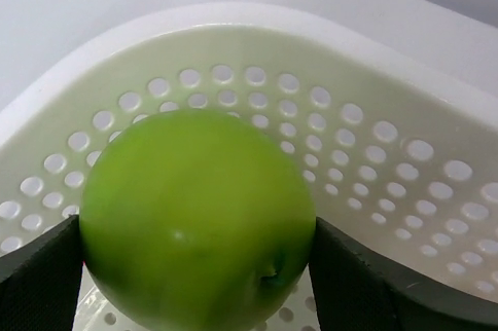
true width of the green apple: 7.6 cm
distance camera to the green apple: 11.2 cm
the green apple at pixel (198,216) / the white basket at pixel (408,154) distance: 7.0 cm
